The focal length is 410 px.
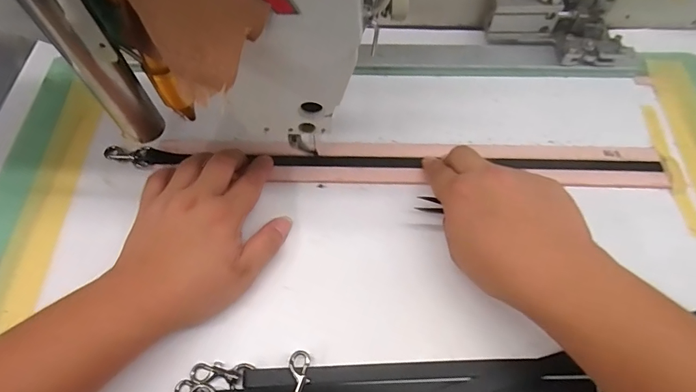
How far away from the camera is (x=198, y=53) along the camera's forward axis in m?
0.199

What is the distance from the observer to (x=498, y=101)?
425mm

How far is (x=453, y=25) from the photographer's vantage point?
0.463 meters

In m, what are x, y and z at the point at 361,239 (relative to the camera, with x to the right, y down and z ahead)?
(0.012, 0.038, 0.359)

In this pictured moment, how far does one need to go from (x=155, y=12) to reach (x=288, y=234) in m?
0.206

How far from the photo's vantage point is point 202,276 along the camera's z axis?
0.297 m

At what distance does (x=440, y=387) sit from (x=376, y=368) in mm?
47

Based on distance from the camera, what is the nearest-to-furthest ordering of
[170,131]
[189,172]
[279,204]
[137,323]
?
[137,323]
[189,172]
[279,204]
[170,131]

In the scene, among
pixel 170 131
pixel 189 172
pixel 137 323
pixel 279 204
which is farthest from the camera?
pixel 170 131

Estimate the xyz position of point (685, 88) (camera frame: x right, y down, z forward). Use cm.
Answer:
(35.0, -11.2, 42.8)

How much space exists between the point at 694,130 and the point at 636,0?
15.1 cm

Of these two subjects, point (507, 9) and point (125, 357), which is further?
point (507, 9)

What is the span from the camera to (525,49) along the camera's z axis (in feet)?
1.458

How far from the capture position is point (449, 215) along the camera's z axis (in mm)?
308

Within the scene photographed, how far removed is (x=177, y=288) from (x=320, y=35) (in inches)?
7.67

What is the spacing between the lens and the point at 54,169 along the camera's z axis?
1.278ft

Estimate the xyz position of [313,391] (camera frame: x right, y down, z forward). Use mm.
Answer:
(-25, 138, 292)

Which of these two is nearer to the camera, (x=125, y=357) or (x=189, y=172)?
(x=125, y=357)

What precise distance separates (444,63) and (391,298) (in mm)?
258

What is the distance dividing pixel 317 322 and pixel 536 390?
169 millimetres

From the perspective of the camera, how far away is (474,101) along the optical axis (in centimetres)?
42.7

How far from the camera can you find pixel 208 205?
1.029ft

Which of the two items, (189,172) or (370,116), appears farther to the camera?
(370,116)
